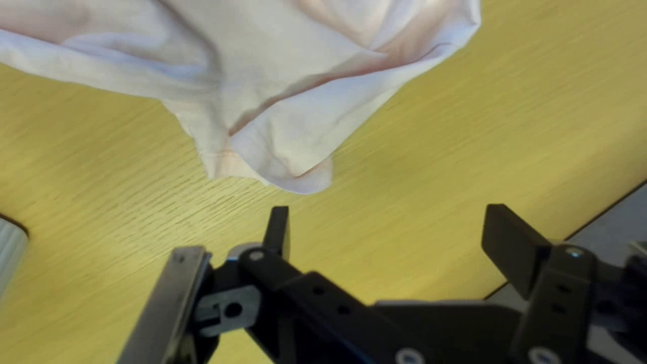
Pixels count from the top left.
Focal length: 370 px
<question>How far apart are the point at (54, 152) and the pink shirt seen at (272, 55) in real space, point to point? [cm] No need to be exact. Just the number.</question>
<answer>15</answer>
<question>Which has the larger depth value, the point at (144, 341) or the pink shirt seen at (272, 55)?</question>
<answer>pink shirt seen at (272, 55)</answer>
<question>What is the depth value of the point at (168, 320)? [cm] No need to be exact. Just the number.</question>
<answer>9</answer>
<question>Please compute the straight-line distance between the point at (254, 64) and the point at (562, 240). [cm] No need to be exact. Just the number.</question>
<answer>38</answer>
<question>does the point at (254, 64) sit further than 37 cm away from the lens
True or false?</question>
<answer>False.</answer>
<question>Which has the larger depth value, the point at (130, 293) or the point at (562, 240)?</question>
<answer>point at (562, 240)</answer>
